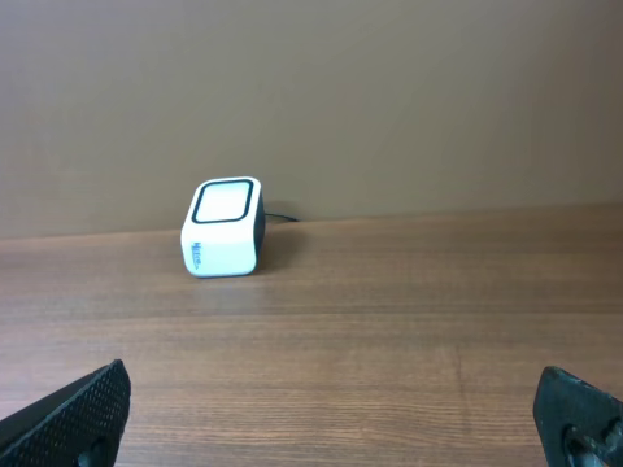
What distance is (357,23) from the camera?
523mm

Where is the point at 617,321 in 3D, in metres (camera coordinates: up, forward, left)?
(-0.080, 0.369, -0.280)

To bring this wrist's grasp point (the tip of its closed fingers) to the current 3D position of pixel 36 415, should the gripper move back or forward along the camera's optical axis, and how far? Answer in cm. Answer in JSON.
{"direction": "back", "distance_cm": 2.5}

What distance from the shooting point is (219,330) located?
432 millimetres

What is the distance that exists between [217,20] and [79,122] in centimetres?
25.9

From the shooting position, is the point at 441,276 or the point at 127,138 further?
the point at 127,138

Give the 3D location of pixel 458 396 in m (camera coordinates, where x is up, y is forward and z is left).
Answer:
(-0.126, 0.318, -0.114)

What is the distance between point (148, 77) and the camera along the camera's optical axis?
0.586 m

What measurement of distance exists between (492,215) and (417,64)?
0.774 ft

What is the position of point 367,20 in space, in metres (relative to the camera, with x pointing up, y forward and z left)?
(0.266, 0.519, -0.071)

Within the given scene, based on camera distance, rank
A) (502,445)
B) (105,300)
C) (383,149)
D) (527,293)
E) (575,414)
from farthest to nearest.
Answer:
(383,149) → (105,300) → (527,293) → (502,445) → (575,414)

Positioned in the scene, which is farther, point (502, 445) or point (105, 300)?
point (105, 300)

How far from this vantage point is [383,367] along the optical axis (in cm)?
35.6

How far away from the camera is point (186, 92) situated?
59.0cm

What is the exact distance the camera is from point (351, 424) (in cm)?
30.9

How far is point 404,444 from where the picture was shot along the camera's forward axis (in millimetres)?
288

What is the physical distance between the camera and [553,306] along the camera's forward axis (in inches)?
15.71

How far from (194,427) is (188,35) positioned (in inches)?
18.60

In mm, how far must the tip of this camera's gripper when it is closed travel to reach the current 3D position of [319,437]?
236

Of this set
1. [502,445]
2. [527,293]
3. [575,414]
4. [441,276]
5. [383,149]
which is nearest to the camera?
[575,414]

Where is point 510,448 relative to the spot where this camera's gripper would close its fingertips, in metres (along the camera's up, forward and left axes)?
(-0.110, 0.179, -0.129)

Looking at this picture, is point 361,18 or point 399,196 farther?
point 399,196

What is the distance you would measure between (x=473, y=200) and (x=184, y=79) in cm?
44.1

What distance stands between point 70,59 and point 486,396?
649 mm

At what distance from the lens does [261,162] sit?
0.621m

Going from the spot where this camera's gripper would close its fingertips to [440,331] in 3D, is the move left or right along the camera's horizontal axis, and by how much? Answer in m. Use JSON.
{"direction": "right", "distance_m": 0.116}

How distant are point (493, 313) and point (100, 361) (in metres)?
0.382
